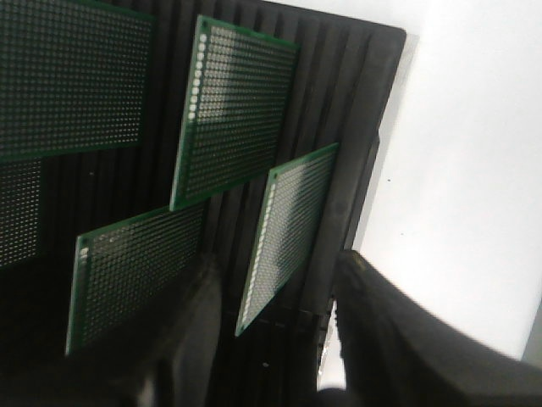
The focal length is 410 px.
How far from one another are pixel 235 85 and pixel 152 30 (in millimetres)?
68

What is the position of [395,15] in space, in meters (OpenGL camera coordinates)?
(0.063, 0.086, -0.214)

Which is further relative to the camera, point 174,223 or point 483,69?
point 483,69

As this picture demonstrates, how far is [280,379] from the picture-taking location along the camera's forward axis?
0.599ft

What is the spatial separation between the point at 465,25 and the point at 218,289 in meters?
0.182

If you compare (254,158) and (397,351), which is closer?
(397,351)

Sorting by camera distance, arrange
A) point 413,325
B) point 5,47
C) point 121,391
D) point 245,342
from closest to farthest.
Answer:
1. point 121,391
2. point 413,325
3. point 5,47
4. point 245,342

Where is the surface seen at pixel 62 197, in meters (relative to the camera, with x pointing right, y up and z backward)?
(-0.109, -0.006, -0.217)

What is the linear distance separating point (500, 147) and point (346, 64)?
0.099 meters

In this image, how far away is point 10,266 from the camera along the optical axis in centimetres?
20.9

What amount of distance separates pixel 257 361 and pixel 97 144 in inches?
4.77

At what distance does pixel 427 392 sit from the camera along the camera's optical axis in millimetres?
66

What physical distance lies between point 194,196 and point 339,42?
0.314ft

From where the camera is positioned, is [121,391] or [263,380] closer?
[121,391]

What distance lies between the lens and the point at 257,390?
0.576ft

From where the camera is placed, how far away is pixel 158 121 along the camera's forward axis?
0.203m

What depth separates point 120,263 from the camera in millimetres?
165

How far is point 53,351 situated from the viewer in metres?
0.167

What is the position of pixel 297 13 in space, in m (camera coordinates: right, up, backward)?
(0.012, 0.076, -0.186)

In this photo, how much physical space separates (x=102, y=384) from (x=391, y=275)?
20.1 cm

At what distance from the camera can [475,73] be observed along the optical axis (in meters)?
0.215

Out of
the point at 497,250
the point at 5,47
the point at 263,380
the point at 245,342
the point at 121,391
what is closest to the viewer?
the point at 121,391

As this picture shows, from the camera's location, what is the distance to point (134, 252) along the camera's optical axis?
6.71 inches
